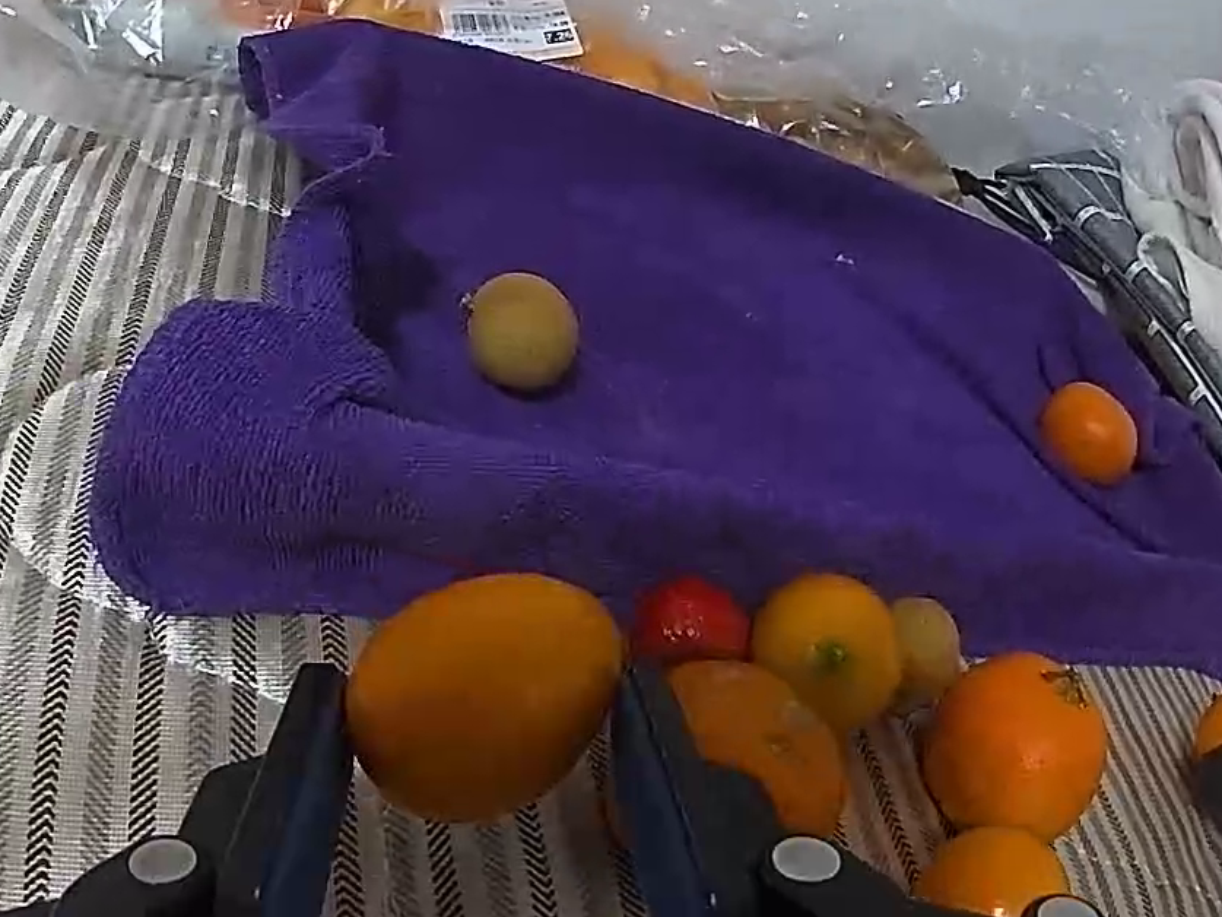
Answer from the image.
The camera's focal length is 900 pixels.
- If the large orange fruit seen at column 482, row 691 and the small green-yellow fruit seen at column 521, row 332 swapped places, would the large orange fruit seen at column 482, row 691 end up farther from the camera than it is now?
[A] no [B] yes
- [B] yes
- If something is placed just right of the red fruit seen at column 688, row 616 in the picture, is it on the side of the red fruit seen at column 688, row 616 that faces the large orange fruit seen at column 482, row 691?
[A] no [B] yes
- [A] no
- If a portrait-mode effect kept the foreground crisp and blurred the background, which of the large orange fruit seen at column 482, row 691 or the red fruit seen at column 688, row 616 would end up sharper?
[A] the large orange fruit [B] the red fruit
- [A] the large orange fruit
